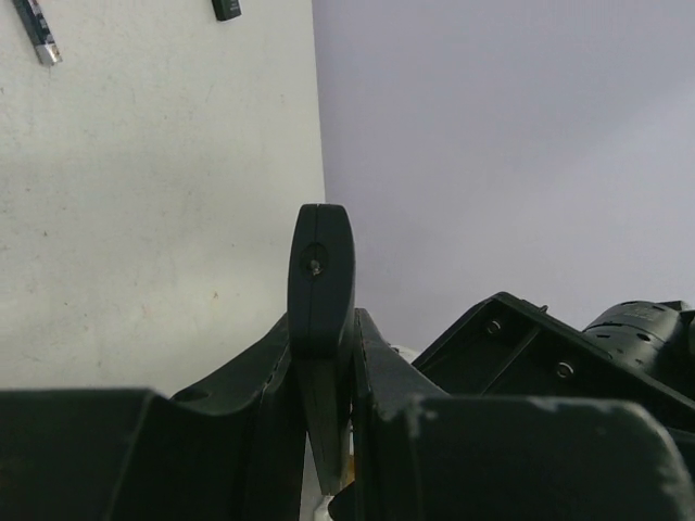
Prompt: depth of point (504, 382)
(in cm) Reply in plain English.
Response: Point (504, 382) sits about 15.4 cm away.

Prompt: what is distance between point (504, 382) and point (413, 142)
(in cm) Reply in plain English.
Response: They're about 66.8 cm apart.

Prompt: Point (540, 118) — depth in cm? Reply in plain English.
Response: Roughly 71.2 cm.

